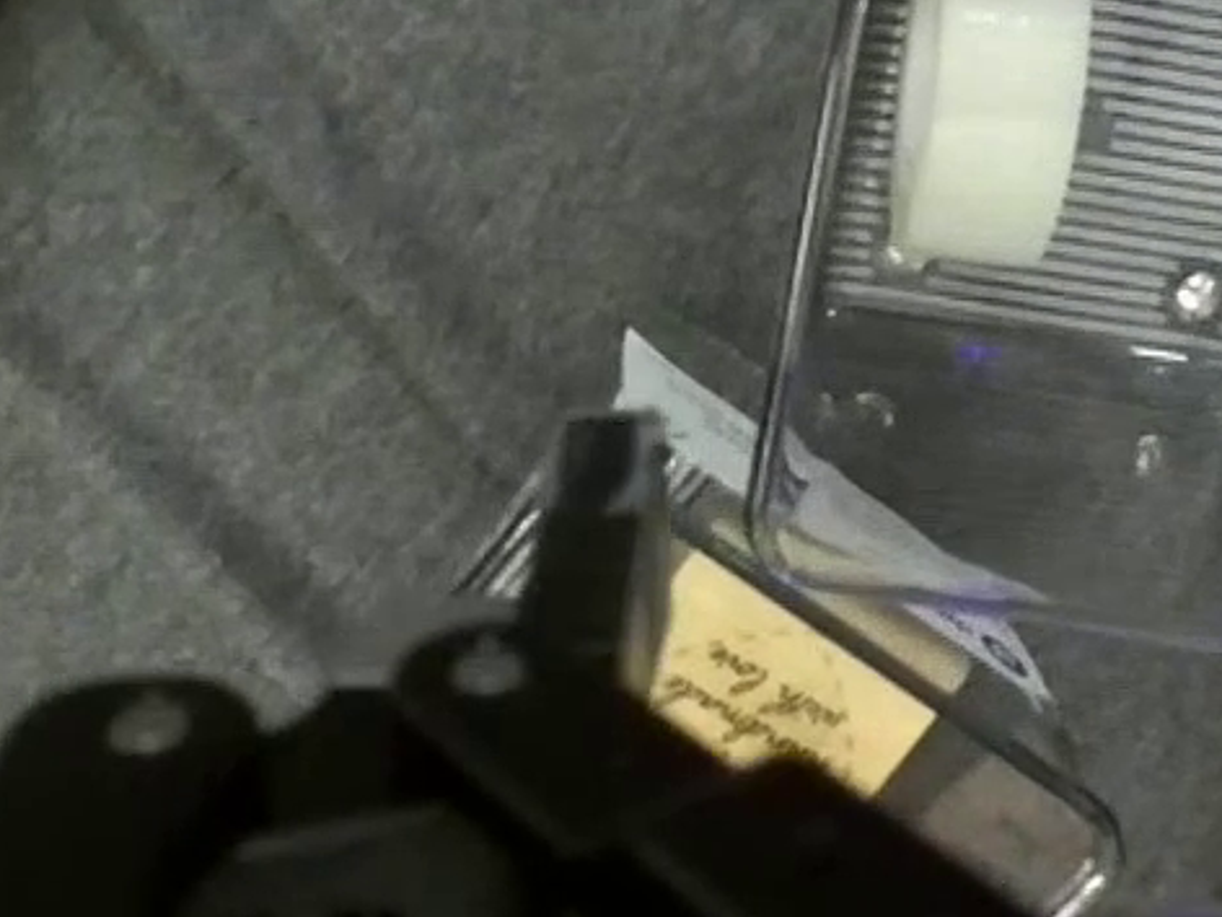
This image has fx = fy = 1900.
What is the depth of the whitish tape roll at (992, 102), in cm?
26.6
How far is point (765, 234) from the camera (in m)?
0.314
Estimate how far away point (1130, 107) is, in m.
0.290
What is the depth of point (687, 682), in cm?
30.2
